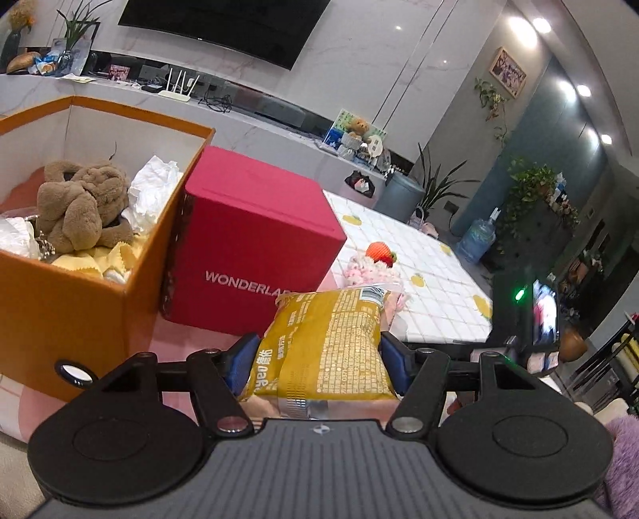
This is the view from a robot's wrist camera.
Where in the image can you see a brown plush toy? column 80, row 204
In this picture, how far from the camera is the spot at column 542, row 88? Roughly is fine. I'd say 1.8 meters.
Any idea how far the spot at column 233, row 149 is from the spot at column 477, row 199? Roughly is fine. My estimate is 2.1 meters.
